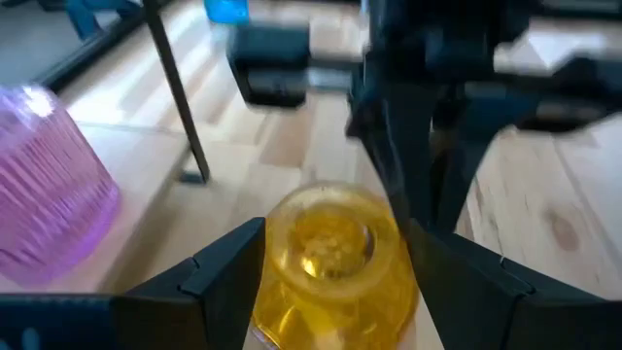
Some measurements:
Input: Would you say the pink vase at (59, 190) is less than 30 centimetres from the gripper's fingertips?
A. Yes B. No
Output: A. Yes
